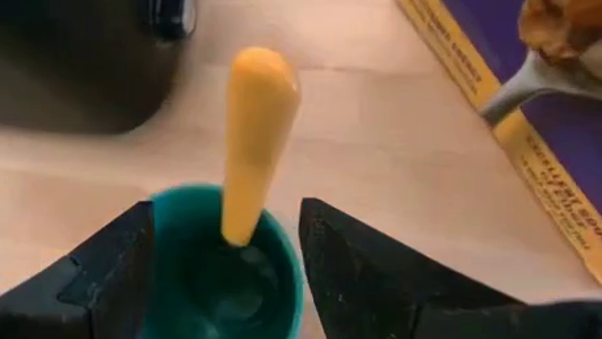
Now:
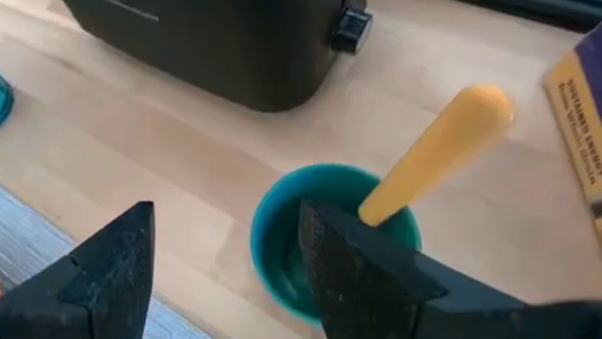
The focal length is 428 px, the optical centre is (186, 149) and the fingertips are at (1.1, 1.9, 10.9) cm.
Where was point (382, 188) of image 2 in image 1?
[228, 197]
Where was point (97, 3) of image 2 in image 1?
out of view
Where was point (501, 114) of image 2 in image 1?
[279, 86]
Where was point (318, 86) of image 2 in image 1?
[166, 84]
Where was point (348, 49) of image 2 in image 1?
[178, 34]
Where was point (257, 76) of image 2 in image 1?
[75, 98]
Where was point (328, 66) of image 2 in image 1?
[173, 57]
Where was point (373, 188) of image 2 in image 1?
[222, 198]
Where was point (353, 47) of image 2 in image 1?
[182, 30]
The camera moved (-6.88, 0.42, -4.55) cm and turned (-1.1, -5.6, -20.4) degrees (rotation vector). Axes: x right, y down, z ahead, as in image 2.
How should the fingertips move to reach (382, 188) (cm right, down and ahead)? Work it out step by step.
Same point in image 1: (228, 197)
Lens distortion: small
Corrected for the turn = (228, 197) rotated by (1.1, 5.6, 20.4) degrees = (251, 209)
Shift in x = 251 - 382 = -131 px
Pixels from centre = 251 - 186 = 65 px
Depth = (focal length × move right - pixels from centre × move ahead) / shift = (428 × (-6.88) - 65 × (-4.55)) / (-131) = (-2944.64 - (-295.75)) / (-131) = -2648.89 / (-131) = 20.2 cm
Right of the camera = (x - centre x) × depth / focal length = (382 - 186) × 20.2 / 428 = 9.3 cm
Down from the camera = (y - centre y) × depth / focal length = (188 - 149) × 20.2 / 428 = 1.8 cm
Offset = (right, down, depth) - fingertips = (9.3, 1.8, 20.2) - (1.1, 1.9, 10.9) = (8.2, -0.1, 9.3) cm
Between the fingers? no
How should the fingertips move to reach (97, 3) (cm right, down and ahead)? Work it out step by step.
Same point in image 1: out of view, so can't triangulate
Depth ≈ 33.0 cm
Right of the camera = (x - centre x) × depth / focal length = (97 - 186) × 33.0 / 428 = -6.9 cm
Down from the camera = (y - centre y) × depth / focal length = (3 - 149) × 33.0 / 428 = -11.3 cm
Offset = (right, down, depth) - fingertips = (-6.9, -11.3, 33.0) - (1.1, 1.9, 10.9) = (-8.0, -13.2, 22.1) cm
Between the fingers? no
